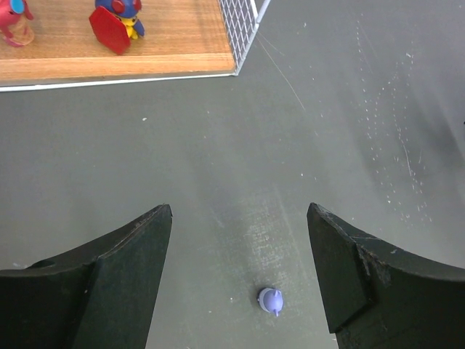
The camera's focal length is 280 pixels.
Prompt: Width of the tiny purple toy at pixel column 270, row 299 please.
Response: 2.3 centimetres

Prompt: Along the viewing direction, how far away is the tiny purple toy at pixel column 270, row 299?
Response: 24.1 centimetres

